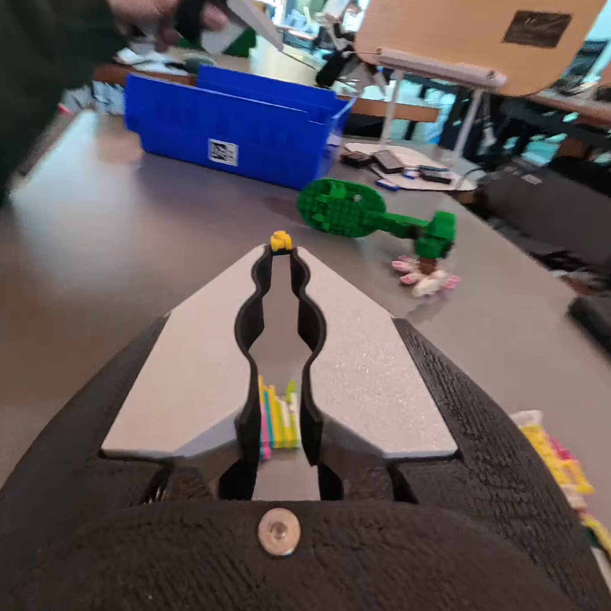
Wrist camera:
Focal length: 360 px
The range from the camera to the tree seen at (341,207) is 38 centimeters.
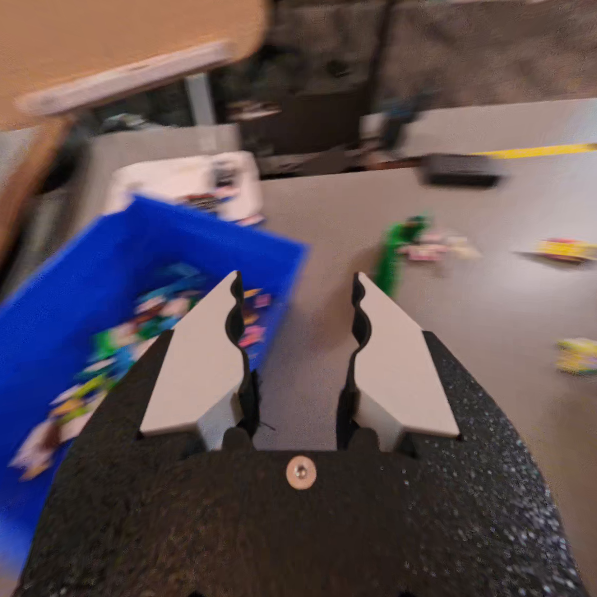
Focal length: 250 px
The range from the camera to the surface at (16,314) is 21 centimeters.
